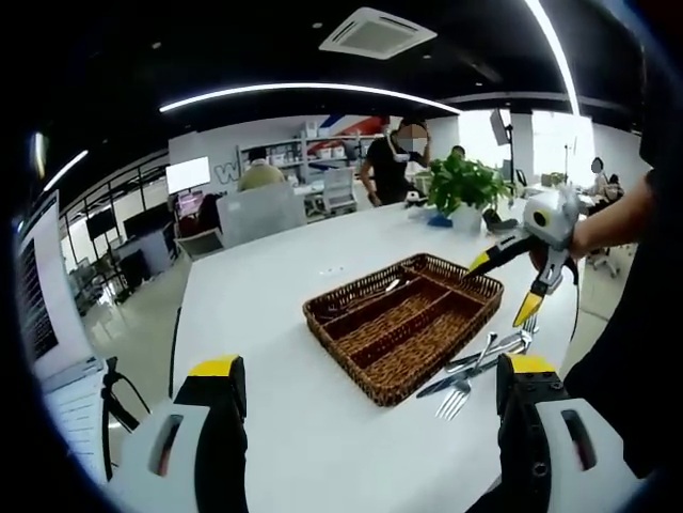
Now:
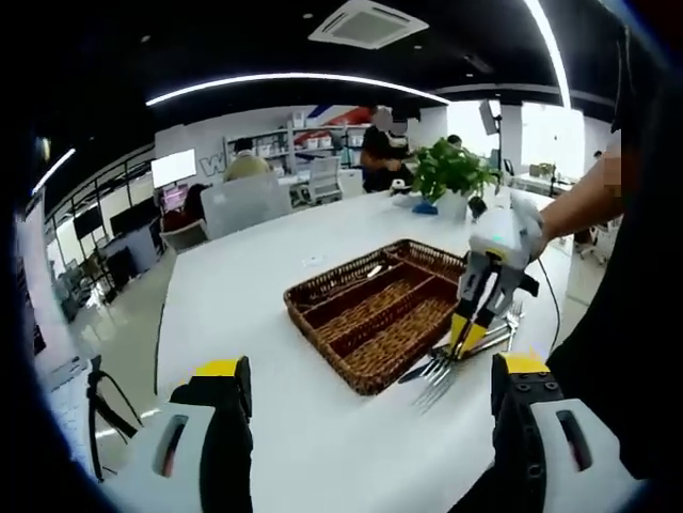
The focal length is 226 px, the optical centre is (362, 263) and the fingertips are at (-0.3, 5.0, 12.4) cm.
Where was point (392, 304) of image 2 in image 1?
[410, 318]
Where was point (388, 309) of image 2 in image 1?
[407, 323]
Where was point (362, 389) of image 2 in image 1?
[381, 400]
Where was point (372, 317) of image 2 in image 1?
[392, 331]
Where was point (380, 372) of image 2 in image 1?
[399, 384]
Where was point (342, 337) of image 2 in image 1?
[362, 350]
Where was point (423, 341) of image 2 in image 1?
[440, 355]
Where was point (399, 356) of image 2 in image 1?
[418, 369]
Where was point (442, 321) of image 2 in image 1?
[459, 335]
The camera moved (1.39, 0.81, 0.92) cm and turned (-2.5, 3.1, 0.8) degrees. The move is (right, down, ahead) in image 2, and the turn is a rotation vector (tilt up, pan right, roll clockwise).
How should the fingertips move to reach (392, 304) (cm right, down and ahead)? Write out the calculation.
Match in image 1: (410, 318)
Lens distortion: small
Without the rotation = (410, 318) rotated by (2.5, -3.1, -0.8) degrees = (398, 307)
Parallax in x = 398 - 392 = 6 px, too small to triangulate
Estimated depth ~ 37.3 cm
Right of the camera ~ 5.1 cm
Down from the camera ~ 6.8 cm
Offset = (right, down, depth) - fingertips = (5.1, 6.8, 37.3) - (-0.3, 5.0, 12.4) = (5.4, 1.8, 24.9) cm
Between the fingers? no
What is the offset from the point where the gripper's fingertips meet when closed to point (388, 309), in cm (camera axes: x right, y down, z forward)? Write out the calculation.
Match in image 1: (407, 323)
Lens distortion: small
Without the rotation = (407, 323) rotated by (2.5, -3.1, -0.8) degrees = (395, 312)
Parallax in x = 395 - 388 = 7 px, too small to triangulate
Estimated depth ~ 37.0 cm
Right of the camera ~ 4.5 cm
Down from the camera ~ 7.7 cm
Offset = (right, down, depth) - fingertips = (4.5, 7.7, 37.0) - (-0.3, 5.0, 12.4) = (4.8, 2.7, 24.6) cm
Between the fingers? no
